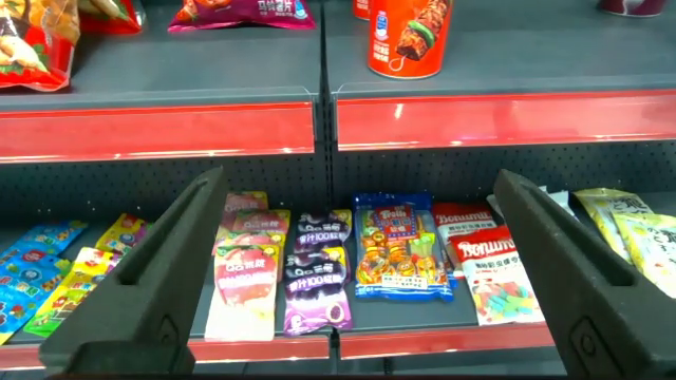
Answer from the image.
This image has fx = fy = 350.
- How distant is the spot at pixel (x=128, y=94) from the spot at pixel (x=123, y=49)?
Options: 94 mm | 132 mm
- 132 mm
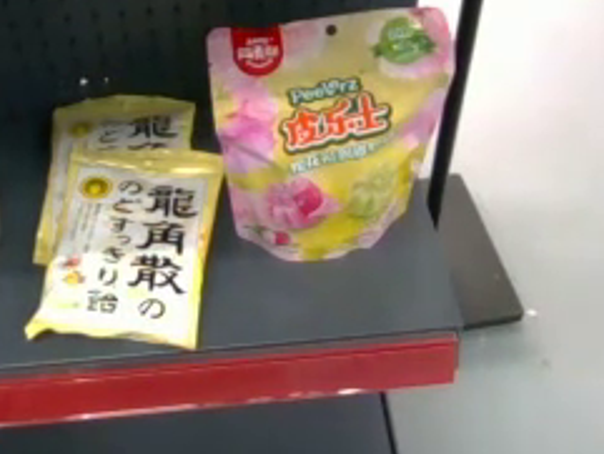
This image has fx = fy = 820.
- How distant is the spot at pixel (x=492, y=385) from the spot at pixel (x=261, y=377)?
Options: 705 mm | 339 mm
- 705 mm
